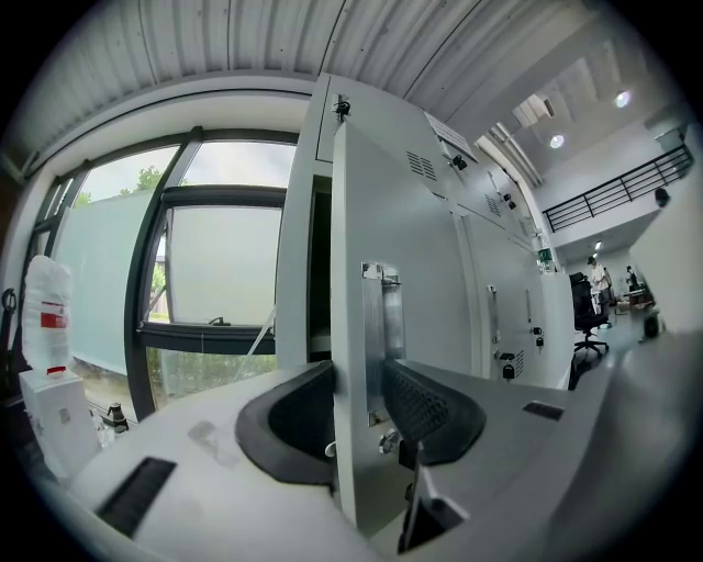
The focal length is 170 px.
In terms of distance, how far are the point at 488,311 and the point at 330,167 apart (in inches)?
14.21

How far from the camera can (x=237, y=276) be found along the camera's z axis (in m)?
0.845

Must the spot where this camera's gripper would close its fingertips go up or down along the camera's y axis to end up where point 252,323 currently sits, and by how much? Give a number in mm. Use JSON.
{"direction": "down", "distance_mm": 191}

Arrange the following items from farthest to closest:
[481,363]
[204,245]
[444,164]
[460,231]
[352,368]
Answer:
[204,245], [444,164], [460,231], [481,363], [352,368]

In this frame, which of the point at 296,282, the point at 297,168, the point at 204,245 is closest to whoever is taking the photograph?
the point at 296,282

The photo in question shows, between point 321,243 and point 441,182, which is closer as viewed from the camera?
point 321,243

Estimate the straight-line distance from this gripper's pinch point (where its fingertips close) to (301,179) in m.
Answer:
0.212

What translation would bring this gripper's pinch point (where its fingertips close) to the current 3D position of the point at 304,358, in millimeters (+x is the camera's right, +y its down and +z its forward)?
(-56, 23, 40)

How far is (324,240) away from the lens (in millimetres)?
208

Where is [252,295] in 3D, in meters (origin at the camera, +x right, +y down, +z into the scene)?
(-0.578, 0.089, 0.857)

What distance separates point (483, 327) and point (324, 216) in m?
0.324

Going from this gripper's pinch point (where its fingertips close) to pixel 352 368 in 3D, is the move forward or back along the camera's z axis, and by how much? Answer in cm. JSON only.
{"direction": "back", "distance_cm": 1.9}

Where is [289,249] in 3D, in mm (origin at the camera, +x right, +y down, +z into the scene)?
(-68, -32, 167)

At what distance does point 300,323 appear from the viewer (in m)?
0.156

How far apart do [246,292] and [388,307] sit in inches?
38.29

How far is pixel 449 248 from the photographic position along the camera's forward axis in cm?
20.4

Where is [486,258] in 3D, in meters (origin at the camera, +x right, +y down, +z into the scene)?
(0.278, -0.046, 0.293)

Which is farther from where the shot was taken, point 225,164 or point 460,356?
point 225,164

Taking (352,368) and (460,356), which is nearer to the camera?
(352,368)

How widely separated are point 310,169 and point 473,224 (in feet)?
1.108

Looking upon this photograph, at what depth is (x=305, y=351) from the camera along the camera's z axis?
0.152m

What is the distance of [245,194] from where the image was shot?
839mm

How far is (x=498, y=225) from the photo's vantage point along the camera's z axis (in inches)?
14.39

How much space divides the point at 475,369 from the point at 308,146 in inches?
17.51

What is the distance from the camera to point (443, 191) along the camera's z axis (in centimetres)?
29.0

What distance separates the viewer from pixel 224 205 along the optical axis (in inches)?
33.09

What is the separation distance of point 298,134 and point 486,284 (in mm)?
1662
